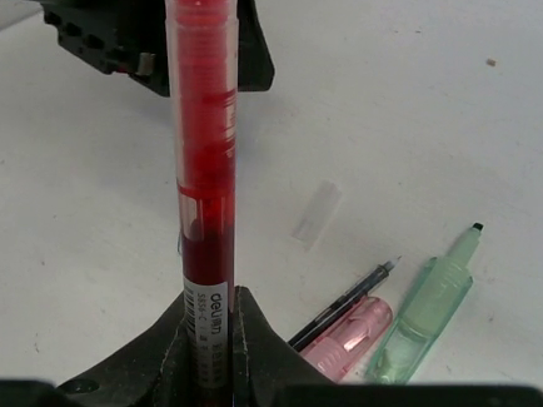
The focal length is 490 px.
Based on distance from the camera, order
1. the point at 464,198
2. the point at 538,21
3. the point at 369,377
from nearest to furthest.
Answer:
the point at 369,377 < the point at 464,198 < the point at 538,21

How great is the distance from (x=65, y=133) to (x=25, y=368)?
0.17 metres

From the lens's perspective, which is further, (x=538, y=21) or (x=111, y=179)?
(x=538, y=21)

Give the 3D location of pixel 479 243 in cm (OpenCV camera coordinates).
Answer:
(12.4, 2.4, 29.9)

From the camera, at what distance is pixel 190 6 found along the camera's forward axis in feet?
0.21

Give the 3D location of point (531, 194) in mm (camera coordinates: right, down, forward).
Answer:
(158, -5, 310)

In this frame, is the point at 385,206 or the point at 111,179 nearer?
the point at 385,206

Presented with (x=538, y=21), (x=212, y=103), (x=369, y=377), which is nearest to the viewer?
(x=212, y=103)

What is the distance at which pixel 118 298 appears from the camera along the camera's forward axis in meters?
0.30

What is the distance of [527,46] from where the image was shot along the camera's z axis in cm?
35.8

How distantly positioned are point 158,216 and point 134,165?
0.148 feet

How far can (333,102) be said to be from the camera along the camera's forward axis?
35.4 cm

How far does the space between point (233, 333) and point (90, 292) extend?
231 millimetres

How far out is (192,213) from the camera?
0.264 feet

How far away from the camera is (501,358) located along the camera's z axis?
0.27 m

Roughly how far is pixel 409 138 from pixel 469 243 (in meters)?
0.08

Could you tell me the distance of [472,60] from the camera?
35.8cm

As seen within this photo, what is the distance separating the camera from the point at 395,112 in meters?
0.34

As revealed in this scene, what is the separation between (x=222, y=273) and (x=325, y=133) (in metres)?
0.27

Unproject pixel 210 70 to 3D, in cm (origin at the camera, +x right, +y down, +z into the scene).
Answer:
(-0.8, -1.8, 6.9)

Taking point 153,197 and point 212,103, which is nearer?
point 212,103

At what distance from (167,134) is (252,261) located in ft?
0.38

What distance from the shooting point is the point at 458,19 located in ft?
1.23
